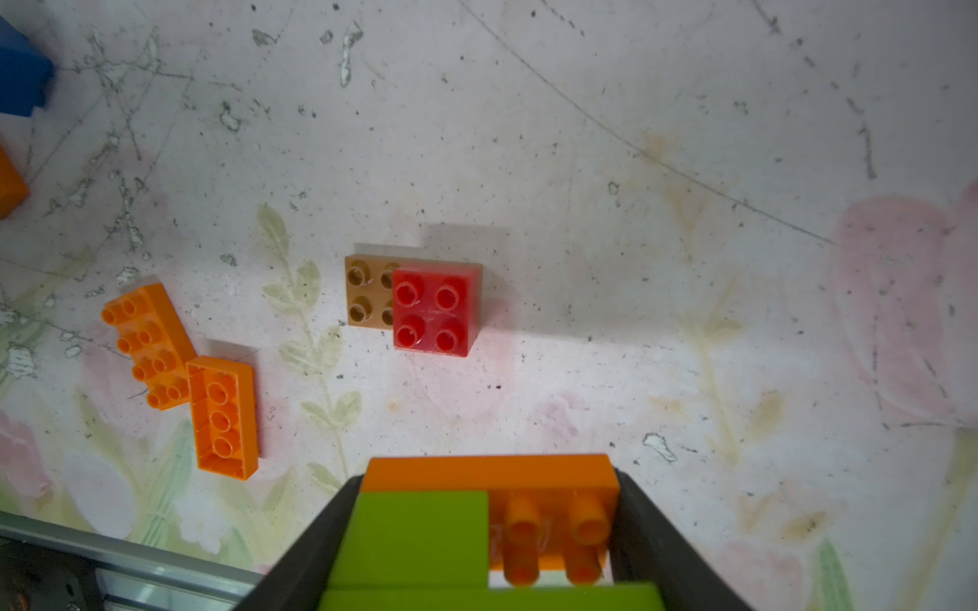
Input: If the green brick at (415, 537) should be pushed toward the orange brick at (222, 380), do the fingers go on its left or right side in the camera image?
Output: right
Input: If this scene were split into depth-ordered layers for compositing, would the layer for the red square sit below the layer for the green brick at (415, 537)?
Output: yes
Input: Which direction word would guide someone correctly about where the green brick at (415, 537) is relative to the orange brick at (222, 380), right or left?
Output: right
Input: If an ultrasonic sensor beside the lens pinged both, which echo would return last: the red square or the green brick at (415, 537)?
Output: the red square
